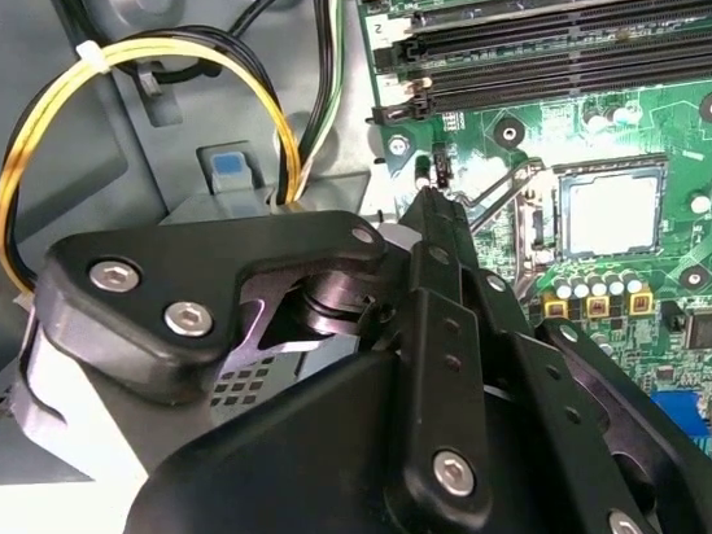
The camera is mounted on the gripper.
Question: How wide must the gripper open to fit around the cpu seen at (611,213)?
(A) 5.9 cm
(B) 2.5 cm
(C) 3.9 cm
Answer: C

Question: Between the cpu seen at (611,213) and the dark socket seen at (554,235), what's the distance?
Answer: 2.4 cm.

